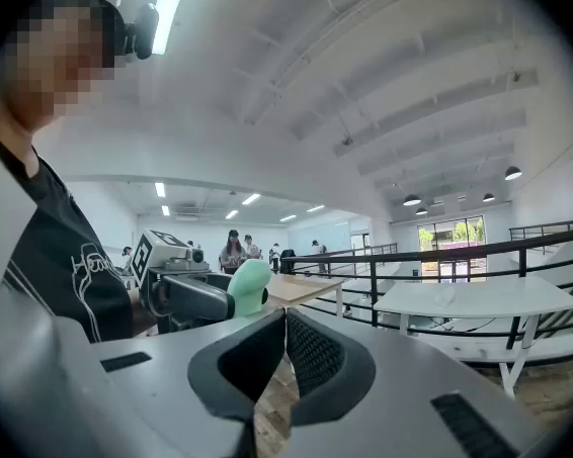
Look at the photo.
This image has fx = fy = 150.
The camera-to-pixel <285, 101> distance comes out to 7.7 ft.
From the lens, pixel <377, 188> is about 20.1 ft away.
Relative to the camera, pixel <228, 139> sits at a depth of 8.3 ft.
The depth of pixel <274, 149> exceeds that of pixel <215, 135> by 2.3 ft.
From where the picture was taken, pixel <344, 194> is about 15.3 ft away.
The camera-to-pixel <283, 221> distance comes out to 23.3 ft.
